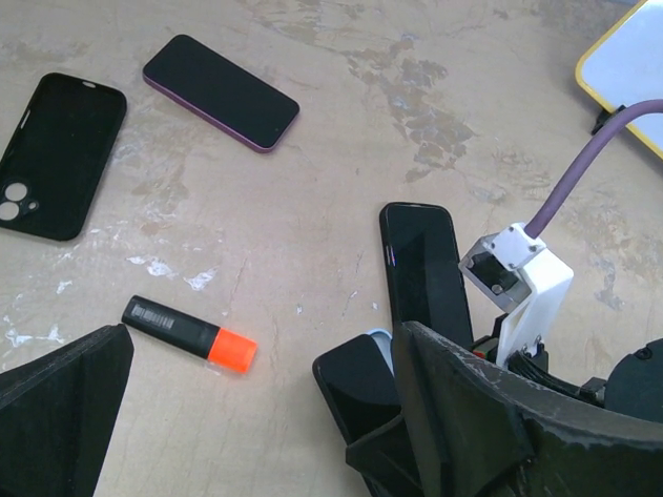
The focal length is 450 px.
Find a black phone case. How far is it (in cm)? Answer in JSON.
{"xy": [58, 149], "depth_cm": 37.9}
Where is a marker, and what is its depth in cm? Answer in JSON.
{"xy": [197, 336], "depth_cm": 34.7}
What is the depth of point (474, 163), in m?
0.49
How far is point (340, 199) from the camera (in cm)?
43.6
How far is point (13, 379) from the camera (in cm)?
9.4
